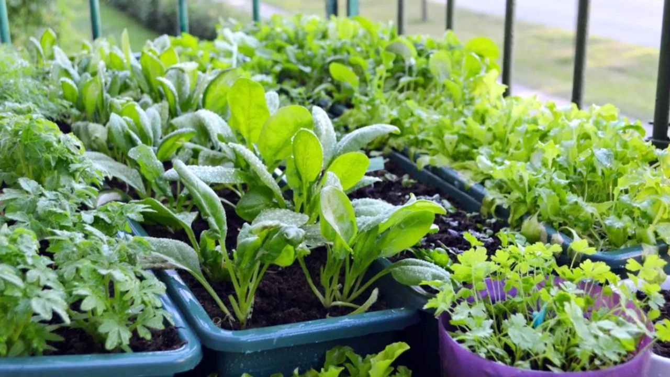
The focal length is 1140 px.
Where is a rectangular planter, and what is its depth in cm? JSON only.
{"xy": [288, 336], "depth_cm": 96.4}
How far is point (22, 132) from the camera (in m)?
1.058
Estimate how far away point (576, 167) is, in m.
1.186
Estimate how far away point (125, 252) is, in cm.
94.4
